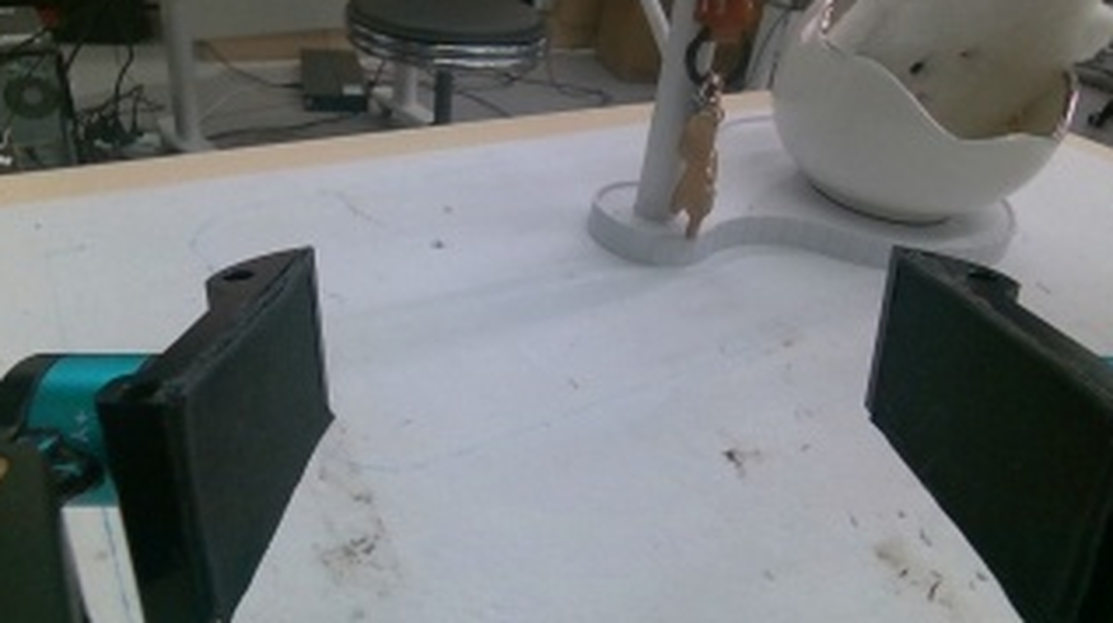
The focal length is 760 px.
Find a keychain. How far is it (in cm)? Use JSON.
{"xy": [694, 194], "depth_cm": 32.6}
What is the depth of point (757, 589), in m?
0.198
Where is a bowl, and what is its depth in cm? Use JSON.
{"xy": [911, 173], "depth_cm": 33.9}
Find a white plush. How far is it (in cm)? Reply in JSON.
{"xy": [981, 15], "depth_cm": 32.9}
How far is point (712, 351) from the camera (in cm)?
28.6
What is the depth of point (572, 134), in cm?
46.0
